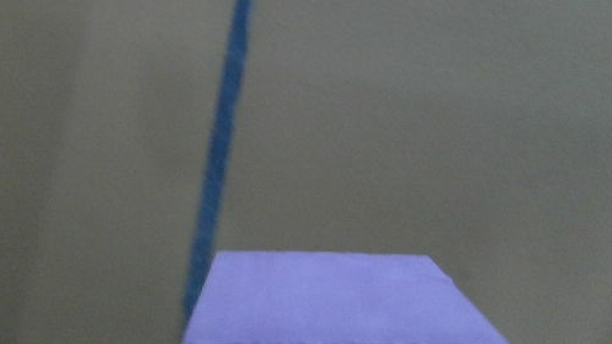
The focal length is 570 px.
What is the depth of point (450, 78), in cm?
25.1
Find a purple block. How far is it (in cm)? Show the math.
Pixel: (286, 323)
Edge pixels: (189, 323), (489, 323)
Span in the image = 489 - 189 = 300 px
Real span ≈ 6.6 cm
Depth = focal length * real span / span in the image = 570 * 6.6 / 300 = 12.5 cm
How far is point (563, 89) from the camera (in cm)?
24.6
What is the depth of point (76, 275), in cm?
26.9
